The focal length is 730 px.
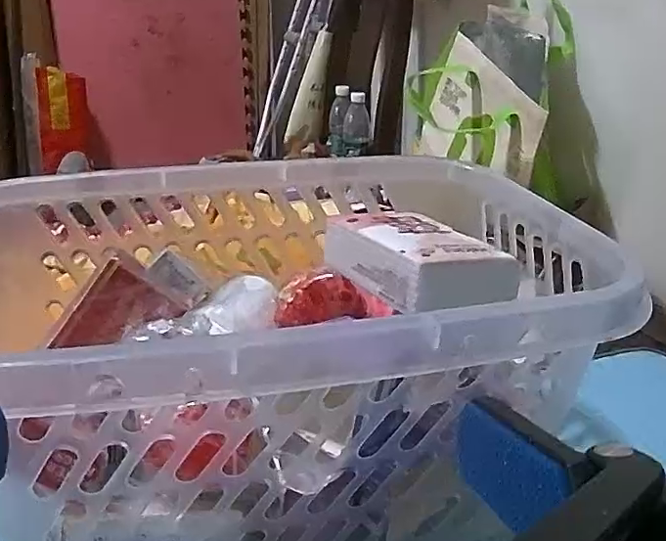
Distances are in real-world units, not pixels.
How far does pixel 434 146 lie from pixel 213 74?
5.815ft

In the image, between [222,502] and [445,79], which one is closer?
[222,502]

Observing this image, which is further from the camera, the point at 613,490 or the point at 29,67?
the point at 29,67

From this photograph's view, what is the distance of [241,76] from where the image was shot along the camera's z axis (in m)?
2.767

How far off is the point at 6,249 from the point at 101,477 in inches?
6.49

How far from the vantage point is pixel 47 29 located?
241.8cm

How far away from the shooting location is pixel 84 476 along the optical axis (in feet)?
0.747

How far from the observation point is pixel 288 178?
0.388 meters

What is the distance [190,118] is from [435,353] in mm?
2650

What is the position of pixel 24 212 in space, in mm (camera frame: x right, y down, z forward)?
(-155, -29, 346)

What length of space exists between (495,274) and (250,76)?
263.8cm

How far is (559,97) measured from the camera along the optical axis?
1139mm

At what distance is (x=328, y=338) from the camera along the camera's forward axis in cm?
21.7

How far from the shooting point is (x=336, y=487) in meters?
0.266

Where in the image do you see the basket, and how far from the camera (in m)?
(427,329), 0.227 m

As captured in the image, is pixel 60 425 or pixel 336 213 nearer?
pixel 60 425

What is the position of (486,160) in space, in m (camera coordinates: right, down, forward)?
(0.228, -0.158, 1.054)

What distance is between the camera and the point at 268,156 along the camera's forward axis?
6.382 ft
